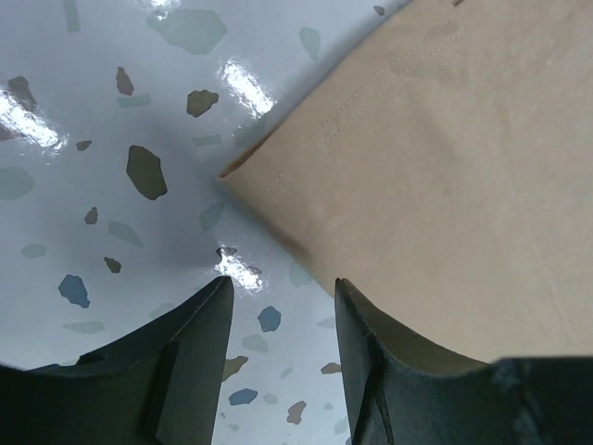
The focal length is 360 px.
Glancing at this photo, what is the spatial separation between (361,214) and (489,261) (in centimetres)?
10.7

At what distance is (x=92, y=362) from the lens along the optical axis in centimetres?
6.6

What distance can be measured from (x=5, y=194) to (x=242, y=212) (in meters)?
0.082

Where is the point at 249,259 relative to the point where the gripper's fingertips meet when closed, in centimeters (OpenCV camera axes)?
(-1.6, -0.9, 1.7)

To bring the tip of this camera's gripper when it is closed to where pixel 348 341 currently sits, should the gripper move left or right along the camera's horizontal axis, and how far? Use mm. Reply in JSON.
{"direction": "right", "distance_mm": 22}

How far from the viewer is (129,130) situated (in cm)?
12.7

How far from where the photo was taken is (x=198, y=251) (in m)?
0.154

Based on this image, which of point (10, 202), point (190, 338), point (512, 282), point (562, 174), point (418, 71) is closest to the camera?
point (190, 338)

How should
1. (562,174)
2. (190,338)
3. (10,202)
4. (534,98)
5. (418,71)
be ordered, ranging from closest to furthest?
(190,338), (10,202), (418,71), (534,98), (562,174)

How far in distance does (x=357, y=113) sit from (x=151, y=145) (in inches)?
3.33

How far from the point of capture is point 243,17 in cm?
12.6

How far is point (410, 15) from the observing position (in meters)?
0.147

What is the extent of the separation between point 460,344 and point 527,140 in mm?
142

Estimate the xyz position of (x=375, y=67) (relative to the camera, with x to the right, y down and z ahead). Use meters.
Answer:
(0.031, -0.066, 0.151)

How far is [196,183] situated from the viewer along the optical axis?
14.3cm

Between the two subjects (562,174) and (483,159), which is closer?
(483,159)

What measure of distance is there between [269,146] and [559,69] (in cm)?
16.1

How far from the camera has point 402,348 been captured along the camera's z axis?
0.079 m

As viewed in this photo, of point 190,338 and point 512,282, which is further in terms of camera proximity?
point 512,282

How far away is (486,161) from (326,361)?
143mm

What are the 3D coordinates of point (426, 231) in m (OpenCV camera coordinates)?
(0.068, 0.003, 0.198)

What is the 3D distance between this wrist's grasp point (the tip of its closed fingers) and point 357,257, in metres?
0.054

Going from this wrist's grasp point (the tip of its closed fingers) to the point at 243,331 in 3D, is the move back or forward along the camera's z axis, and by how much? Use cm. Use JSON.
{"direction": "forward", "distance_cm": 3.1}

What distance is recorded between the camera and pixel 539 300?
267 mm

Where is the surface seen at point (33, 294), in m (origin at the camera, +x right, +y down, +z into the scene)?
(-0.103, 0.026, 0.137)

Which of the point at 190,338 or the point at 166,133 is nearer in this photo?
the point at 190,338

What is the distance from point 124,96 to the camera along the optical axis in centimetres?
12.3
